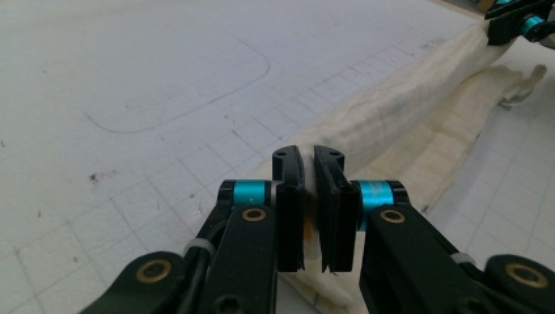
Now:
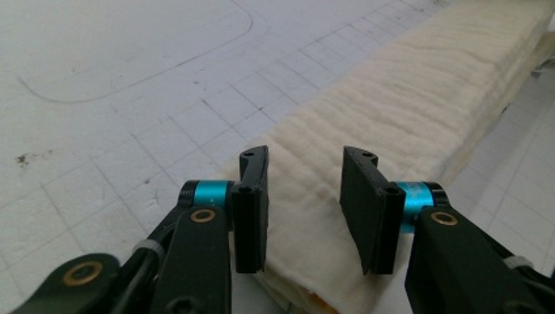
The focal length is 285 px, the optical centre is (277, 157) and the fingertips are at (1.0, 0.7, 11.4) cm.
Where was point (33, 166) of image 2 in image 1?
[102, 183]
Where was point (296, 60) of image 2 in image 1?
[308, 98]
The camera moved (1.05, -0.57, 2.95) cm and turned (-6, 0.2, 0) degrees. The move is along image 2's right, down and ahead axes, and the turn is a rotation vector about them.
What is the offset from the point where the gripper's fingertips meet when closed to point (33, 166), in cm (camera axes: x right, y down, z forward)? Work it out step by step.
Match in image 1: (102, 183)
Lens distortion: small
With the camera's turn undone = (102, 183) rotated by (6, -0.2, 0) degrees = (101, 153)
Disparity in x = 101 - 33 = 68 px
Pixels from centre = 101 - 277 = -176 px
Depth = (focal length * move right - pixels from centre * move ahead) / disparity = (285 * 1.05 - (-176) * 2.95) / 68 = (299.25 - (-519.2)) / 68 = 818.45 / 68 = 12.0 cm
Right of the camera = (x - centre x) * depth / focal length = (33 - 277) * 12.0 / 285 = -10.3 cm
Down from the camera = (y - centre y) * depth / focal length = (166 - 157) * 12.0 / 285 = 0.4 cm
From the fingertips = (right, down, depth) - fingertips = (-10.3, 0.4, 12.0) - (1.0, 0.7, 11.4) = (-11.3, -0.3, 0.6) cm
Between the fingers? no
